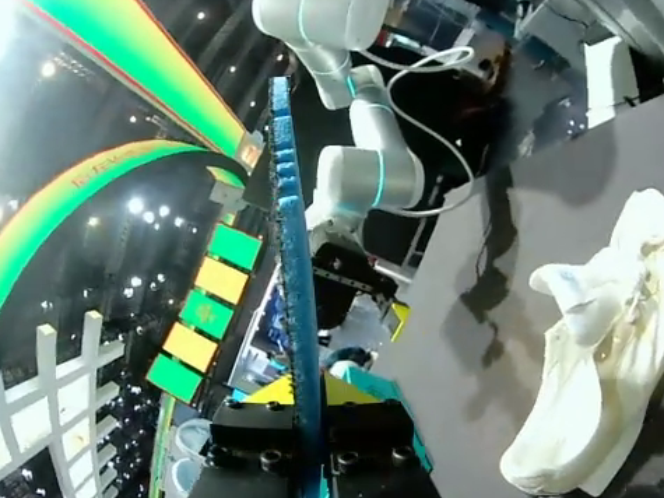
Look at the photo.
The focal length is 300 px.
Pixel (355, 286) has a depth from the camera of 0.3 m.
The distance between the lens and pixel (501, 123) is 2.3 m.
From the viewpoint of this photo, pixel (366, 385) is 0.6 m away.
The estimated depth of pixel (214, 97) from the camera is 4.4 m.
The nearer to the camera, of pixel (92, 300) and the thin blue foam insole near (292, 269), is the thin blue foam insole near (292, 269).
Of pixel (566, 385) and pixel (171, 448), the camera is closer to pixel (566, 385).
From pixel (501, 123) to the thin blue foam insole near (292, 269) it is 3.0 m.
